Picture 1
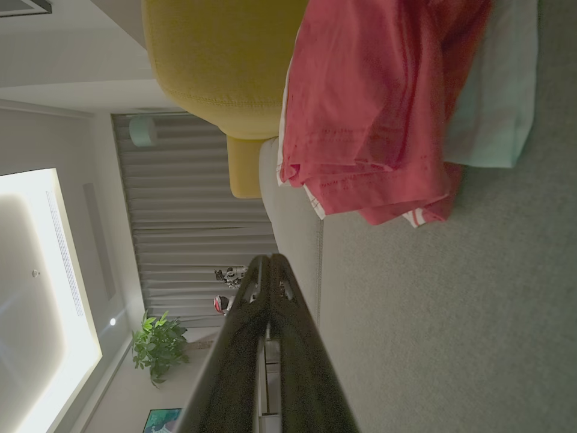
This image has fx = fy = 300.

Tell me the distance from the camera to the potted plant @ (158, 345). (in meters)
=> 3.3
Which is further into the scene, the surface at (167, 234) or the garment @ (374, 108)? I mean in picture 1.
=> surface at (167, 234)
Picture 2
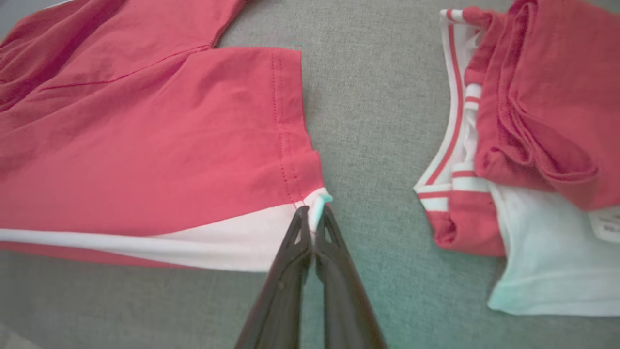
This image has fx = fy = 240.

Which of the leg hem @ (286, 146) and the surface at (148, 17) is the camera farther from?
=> surface at (148, 17)
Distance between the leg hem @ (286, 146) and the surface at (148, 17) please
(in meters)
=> 0.2
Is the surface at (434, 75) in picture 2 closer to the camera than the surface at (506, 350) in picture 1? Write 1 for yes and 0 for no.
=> 0
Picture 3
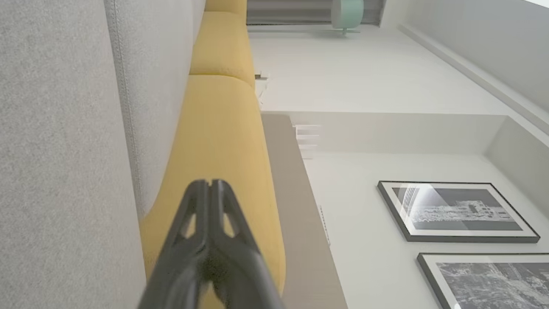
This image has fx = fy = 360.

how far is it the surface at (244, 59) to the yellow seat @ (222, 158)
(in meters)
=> 1.0
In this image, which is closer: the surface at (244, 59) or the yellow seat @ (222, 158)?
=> yellow seat @ (222, 158)
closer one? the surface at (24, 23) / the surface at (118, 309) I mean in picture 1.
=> surface at (24, 23)
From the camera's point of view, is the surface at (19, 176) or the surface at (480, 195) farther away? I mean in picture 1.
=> surface at (19, 176)
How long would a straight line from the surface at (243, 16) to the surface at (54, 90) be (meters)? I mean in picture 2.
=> 0.2
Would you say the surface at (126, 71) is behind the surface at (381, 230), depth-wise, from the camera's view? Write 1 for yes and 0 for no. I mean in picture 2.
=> 1
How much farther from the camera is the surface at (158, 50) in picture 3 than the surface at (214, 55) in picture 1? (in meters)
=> 0.2
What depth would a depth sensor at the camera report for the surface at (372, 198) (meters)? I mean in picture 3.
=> 2.0
